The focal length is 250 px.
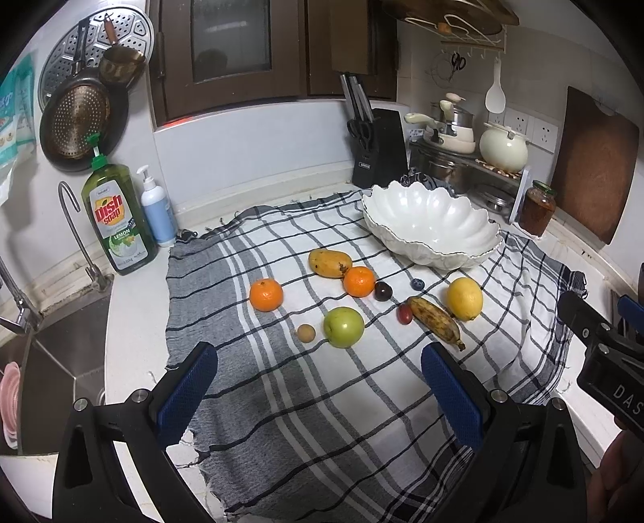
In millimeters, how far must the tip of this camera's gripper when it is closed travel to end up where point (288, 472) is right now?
167

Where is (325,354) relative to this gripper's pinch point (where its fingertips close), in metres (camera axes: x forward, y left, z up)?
(0.156, -0.007, -0.062)

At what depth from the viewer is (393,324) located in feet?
1.039

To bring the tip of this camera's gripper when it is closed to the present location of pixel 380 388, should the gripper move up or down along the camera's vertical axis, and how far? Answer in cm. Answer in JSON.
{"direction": "down", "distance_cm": 9.4}

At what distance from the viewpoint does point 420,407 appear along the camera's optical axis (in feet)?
0.745

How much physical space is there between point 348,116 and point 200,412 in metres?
0.737

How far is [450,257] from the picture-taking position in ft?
1.083

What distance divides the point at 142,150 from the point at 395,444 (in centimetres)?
66.1

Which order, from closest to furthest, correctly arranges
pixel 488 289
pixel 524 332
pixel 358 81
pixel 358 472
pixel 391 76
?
pixel 358 472 < pixel 524 332 < pixel 488 289 < pixel 358 81 < pixel 391 76

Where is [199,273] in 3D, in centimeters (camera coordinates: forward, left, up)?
(40.2, 21.1, 0.0)

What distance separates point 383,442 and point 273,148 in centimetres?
62.5

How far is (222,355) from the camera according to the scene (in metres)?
0.283

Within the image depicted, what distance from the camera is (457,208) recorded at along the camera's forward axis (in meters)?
0.495

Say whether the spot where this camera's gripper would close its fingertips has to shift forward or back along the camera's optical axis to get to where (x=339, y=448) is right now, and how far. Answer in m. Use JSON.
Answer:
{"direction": "forward", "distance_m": 0.069}

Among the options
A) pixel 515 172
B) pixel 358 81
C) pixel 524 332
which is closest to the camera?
pixel 524 332

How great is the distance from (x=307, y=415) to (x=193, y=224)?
503 mm

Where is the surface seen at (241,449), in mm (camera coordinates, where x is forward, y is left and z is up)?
(195, 78, -178)

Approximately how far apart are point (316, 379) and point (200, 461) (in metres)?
0.163

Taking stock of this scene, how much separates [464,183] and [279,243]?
609 millimetres

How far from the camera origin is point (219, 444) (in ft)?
0.645

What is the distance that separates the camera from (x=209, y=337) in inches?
11.91

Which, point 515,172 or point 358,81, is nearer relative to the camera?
point 358,81

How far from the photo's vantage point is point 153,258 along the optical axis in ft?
1.457

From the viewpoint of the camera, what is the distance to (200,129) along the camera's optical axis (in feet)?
1.425

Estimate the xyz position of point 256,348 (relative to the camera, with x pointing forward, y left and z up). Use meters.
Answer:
(0.294, 0.078, -0.093)

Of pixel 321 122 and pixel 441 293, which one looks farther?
pixel 321 122

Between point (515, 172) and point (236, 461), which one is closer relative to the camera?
point (236, 461)
